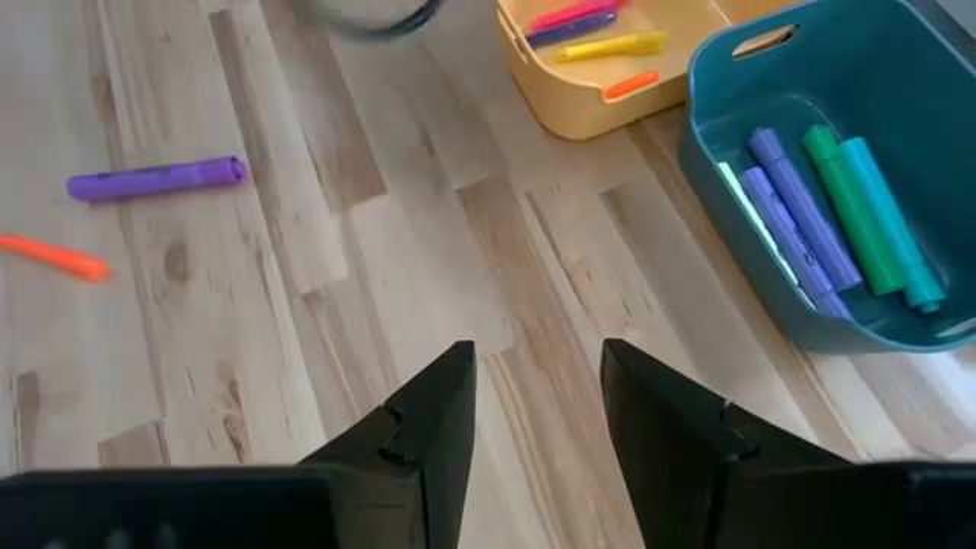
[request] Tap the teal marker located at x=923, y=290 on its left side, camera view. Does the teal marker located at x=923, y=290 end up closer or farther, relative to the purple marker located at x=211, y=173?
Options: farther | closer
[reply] farther
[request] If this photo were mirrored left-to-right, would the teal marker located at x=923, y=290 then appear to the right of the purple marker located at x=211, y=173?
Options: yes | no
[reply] no
